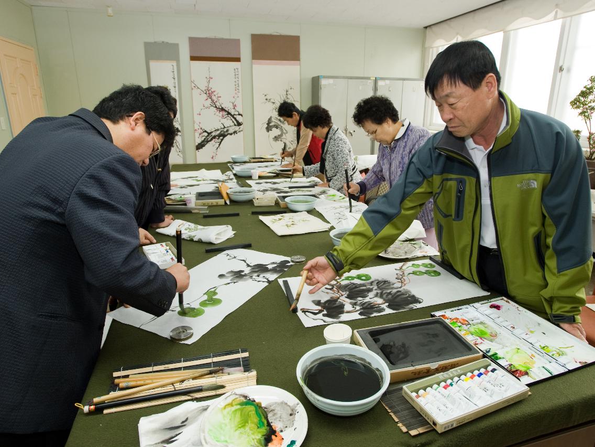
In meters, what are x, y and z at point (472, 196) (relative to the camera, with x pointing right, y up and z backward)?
(0.58, 0.09, -1.23)

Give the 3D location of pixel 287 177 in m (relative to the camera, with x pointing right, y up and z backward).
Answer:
(-0.10, 0.45, -3.55)

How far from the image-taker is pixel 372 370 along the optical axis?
78 cm

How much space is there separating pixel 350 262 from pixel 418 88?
6241 mm

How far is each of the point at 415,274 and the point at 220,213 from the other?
1.28 meters

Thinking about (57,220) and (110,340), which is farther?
(110,340)

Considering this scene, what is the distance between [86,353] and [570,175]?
4.67ft

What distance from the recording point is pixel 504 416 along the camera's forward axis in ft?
2.35

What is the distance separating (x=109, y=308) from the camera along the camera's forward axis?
1267mm

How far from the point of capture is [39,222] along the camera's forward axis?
823 mm

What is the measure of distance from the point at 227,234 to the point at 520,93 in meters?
5.36

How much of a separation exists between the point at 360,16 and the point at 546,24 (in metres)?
2.56

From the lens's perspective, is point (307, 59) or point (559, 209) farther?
point (307, 59)

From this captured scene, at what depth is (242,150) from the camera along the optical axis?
6.42 metres

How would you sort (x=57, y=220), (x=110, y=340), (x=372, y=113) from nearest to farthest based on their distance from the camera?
(x=57, y=220) → (x=110, y=340) → (x=372, y=113)

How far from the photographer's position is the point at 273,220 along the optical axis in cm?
206

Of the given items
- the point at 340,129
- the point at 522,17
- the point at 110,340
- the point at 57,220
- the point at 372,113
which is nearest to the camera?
the point at 57,220

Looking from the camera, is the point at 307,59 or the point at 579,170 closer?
the point at 579,170

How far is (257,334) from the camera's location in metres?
1.00

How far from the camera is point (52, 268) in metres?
0.86

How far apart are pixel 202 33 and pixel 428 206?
511 centimetres

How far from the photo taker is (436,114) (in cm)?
705

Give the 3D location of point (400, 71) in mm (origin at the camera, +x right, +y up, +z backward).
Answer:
(1938, 2867, -6976)
